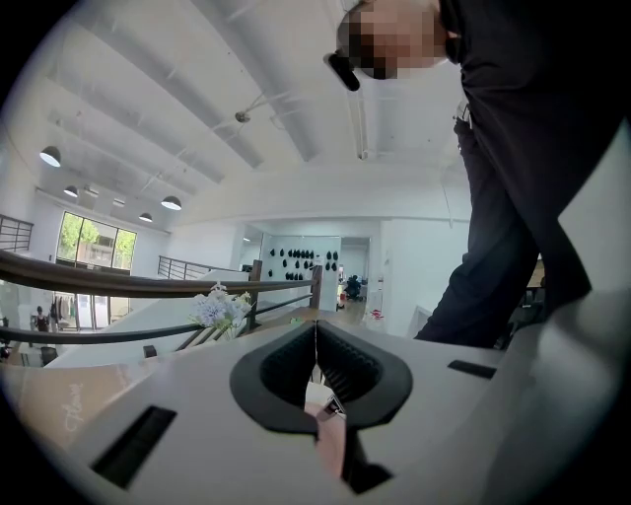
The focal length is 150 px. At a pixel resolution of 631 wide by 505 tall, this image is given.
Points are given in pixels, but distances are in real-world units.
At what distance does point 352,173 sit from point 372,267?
2.47 m

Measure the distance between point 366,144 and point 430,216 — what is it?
169.1 cm

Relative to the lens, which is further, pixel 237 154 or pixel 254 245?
pixel 254 245

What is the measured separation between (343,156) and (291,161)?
1250 millimetres

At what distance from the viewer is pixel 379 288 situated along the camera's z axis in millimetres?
3163

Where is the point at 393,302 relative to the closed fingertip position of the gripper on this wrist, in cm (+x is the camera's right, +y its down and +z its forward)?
(128.3, 79.1, 207.7)

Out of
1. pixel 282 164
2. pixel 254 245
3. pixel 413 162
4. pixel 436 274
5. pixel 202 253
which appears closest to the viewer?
pixel 436 274

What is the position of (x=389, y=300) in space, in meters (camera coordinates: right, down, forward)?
(1.246, 0.825, 2.243)

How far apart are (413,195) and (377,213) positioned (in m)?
0.76

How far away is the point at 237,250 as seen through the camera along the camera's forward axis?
12.638ft

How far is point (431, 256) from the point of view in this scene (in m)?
2.07

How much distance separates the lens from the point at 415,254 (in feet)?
7.13

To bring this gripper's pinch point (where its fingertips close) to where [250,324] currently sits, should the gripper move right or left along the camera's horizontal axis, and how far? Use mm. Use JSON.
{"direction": "left", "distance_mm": 470}

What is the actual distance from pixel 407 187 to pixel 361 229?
1908mm

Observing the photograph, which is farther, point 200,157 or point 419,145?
point 200,157

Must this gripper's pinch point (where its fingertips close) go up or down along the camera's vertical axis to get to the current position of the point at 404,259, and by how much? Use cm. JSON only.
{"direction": "down", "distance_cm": 10.3}

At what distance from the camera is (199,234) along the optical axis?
4158 millimetres

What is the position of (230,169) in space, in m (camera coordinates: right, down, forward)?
(-2.365, -2.292, 3.586)

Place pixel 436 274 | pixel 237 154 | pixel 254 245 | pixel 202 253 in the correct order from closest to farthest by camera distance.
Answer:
1. pixel 436 274
2. pixel 237 154
3. pixel 202 253
4. pixel 254 245

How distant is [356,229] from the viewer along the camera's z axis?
415.8 cm

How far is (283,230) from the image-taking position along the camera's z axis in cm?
473.2

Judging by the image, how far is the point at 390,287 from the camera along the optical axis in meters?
2.27

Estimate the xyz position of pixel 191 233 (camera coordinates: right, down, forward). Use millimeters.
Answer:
(-4233, -592, 4309)

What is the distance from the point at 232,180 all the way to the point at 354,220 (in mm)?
3697

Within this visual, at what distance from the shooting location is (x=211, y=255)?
3.86 metres

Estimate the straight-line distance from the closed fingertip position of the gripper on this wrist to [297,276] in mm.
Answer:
4760

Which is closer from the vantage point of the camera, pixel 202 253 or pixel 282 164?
pixel 282 164
